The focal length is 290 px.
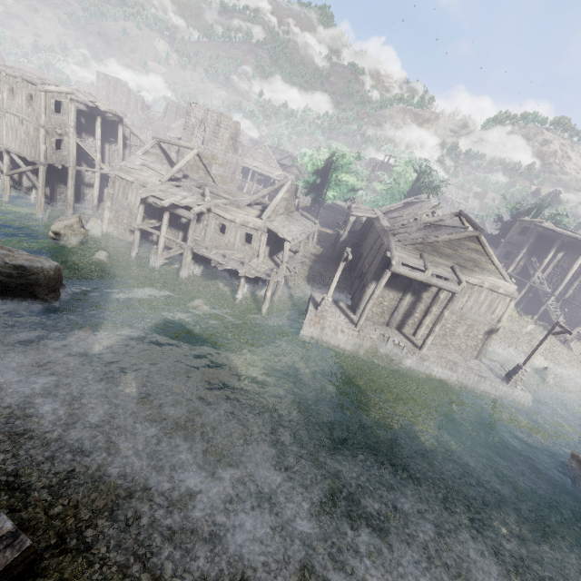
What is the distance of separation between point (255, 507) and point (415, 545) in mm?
5408

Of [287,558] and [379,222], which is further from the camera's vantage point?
[379,222]

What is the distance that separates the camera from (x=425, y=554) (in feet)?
30.6

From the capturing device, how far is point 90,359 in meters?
12.8

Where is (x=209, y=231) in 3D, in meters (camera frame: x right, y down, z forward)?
(-6.56, -4.80, 23.44)

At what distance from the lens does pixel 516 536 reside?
1089 cm

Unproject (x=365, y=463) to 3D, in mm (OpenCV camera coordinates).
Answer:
(3068, 7083, 11898)

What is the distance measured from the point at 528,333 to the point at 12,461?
120 feet

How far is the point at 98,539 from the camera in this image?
703 cm

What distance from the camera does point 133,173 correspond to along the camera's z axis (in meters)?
24.1

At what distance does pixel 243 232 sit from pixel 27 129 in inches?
766

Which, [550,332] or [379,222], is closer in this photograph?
[550,332]

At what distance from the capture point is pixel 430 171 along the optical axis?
1375 inches

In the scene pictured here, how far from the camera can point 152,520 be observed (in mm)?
7836

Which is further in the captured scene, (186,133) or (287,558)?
(186,133)

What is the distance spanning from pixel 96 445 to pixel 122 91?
69.3 metres

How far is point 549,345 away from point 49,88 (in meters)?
47.7

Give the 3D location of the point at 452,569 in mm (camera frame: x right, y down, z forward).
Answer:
(5060, 8716, 9070)

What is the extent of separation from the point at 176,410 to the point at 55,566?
5.45m

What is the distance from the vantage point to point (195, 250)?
21.3 metres

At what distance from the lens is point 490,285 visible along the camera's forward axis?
65.0ft

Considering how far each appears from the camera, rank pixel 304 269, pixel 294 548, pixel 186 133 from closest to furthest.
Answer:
pixel 294 548, pixel 304 269, pixel 186 133

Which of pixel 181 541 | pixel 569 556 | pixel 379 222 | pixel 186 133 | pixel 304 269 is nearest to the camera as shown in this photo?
pixel 181 541
